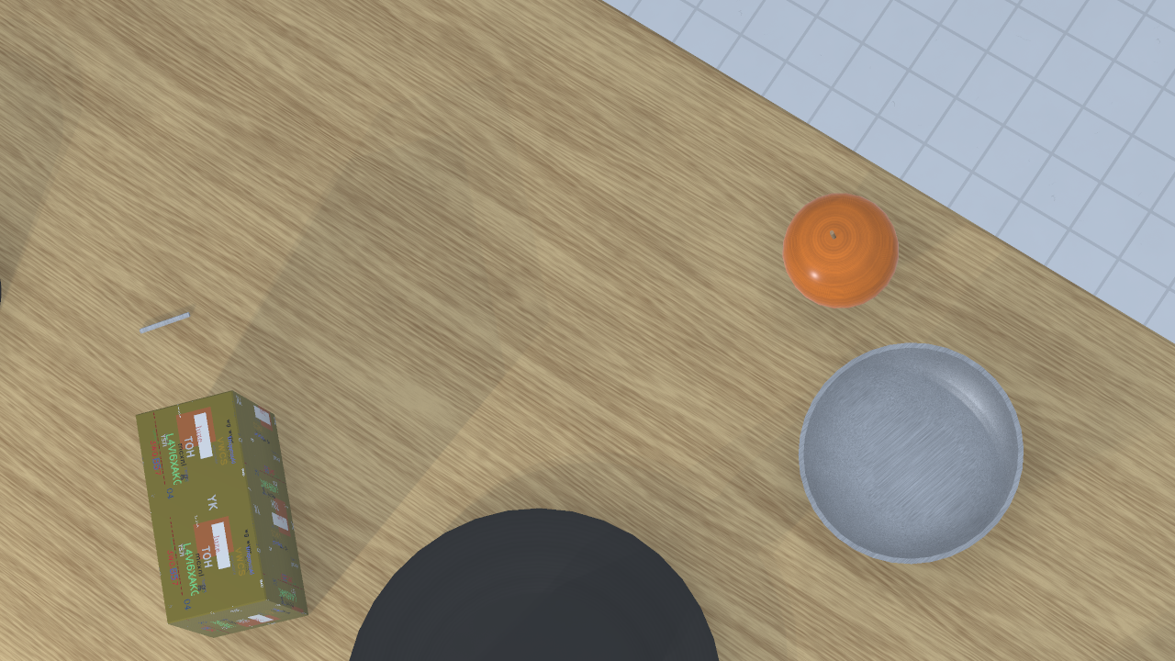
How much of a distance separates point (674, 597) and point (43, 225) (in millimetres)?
497

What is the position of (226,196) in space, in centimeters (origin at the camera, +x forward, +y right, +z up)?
(167.1, -23.5, 8.7)

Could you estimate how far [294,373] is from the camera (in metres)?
1.633

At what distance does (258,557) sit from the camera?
1.527 m

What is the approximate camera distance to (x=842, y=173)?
158.4cm

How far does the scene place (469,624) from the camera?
1.567 meters

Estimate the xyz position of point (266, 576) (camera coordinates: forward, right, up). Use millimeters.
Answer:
(1531, -191, -146)

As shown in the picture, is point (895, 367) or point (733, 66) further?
point (733, 66)

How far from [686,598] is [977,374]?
0.713 feet

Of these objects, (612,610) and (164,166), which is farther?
(164,166)

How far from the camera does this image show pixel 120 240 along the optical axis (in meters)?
1.680

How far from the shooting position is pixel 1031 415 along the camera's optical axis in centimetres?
152.5

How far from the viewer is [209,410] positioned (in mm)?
1555

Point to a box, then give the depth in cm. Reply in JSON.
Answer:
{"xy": [220, 515], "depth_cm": 153.8}

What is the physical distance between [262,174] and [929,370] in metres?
0.456

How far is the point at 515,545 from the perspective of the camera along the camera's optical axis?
1563 millimetres

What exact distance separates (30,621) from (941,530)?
0.580 m

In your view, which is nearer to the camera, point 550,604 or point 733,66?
point 550,604
